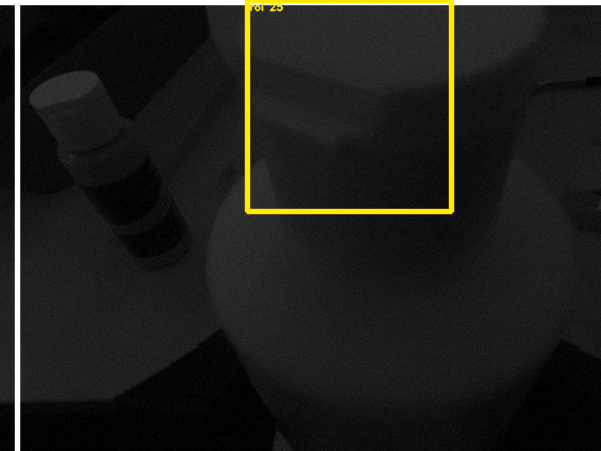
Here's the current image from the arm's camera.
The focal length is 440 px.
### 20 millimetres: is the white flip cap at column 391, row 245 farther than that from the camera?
Yes.

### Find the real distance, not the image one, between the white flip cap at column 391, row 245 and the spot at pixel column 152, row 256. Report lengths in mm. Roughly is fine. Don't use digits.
Two hundred two millimetres.

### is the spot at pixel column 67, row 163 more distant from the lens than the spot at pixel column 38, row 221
No.

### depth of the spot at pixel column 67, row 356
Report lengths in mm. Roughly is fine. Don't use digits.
Two hundred thirteen millimetres.

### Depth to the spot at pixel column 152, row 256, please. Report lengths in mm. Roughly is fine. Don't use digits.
Two hundred thirty-two millimetres.

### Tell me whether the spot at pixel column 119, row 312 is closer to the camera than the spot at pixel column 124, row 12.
Yes.

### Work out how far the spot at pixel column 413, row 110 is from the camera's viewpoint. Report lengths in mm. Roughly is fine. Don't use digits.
Thirty-eight millimetres.

